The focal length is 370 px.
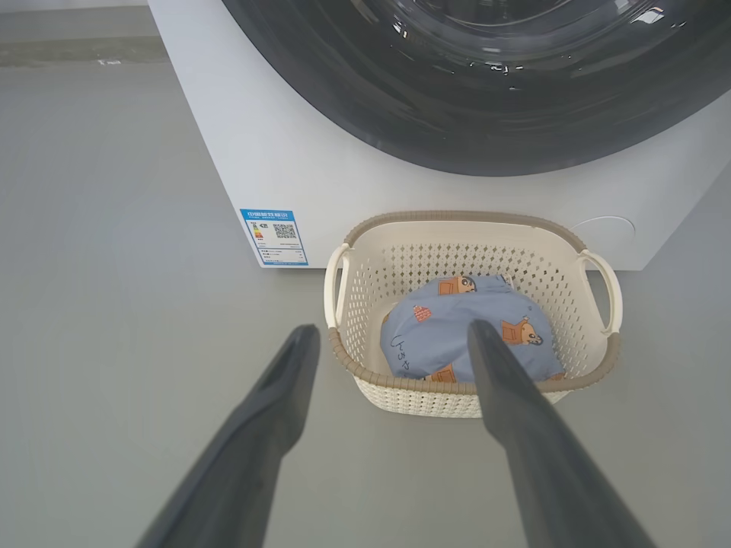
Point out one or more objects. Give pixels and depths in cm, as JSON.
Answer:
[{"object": "door", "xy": [512, 113], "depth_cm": 32.0}, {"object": "blue label sticker", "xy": [277, 237], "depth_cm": 51.1}]

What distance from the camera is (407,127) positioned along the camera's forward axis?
0.337 metres

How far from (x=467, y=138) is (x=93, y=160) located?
788 mm

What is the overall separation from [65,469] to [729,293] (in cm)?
88.0

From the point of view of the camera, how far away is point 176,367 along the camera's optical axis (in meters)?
0.499

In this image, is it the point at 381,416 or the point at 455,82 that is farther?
the point at 381,416

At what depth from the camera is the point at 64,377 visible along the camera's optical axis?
0.501 metres

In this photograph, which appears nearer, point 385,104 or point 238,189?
point 385,104

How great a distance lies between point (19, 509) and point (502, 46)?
25.99 inches

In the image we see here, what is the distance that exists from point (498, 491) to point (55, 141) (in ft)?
3.452

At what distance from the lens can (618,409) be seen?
419mm

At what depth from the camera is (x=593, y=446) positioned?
1.305ft

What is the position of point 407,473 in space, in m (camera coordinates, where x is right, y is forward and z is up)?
(0.045, 0.402, -0.211)

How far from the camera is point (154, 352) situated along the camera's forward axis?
0.514 m

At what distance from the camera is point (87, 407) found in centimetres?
47.4

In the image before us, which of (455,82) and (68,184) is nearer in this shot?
(455,82)

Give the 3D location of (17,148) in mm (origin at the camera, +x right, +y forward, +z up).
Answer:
(-730, 837, 264)

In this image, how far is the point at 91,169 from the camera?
0.775 meters
